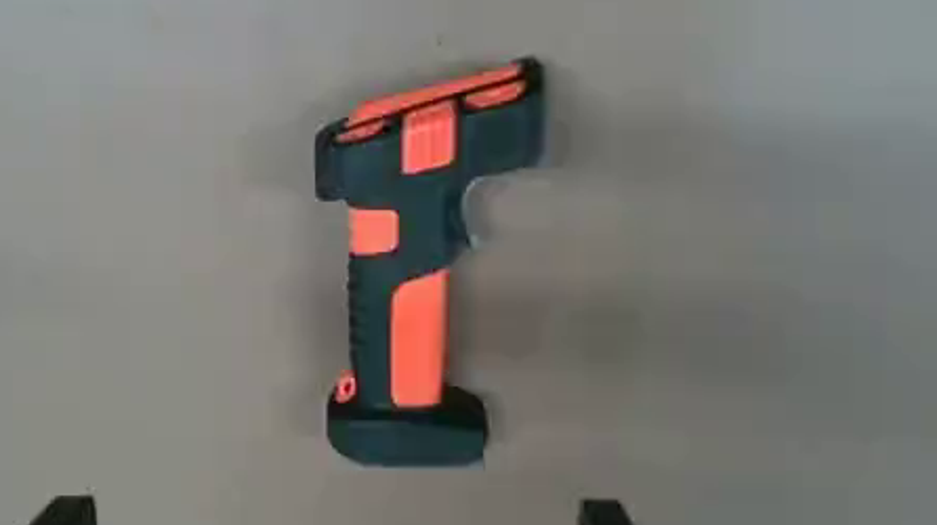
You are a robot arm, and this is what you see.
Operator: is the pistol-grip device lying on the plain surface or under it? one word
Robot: on
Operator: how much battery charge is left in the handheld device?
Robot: Can't tell the battery charge from a photo.
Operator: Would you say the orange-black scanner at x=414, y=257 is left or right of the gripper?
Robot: Right
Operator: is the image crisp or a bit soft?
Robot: a bit soft
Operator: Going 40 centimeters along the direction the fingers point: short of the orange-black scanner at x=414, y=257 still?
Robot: No
